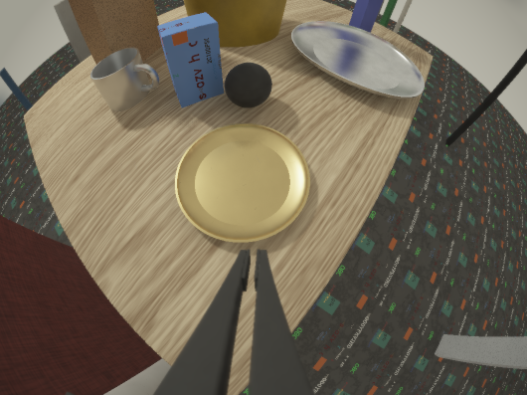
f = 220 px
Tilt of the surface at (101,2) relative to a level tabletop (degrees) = 90
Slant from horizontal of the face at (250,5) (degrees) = 84
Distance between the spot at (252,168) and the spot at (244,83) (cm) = 9.4
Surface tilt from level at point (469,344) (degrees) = 90
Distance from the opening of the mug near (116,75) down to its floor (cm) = 5.7
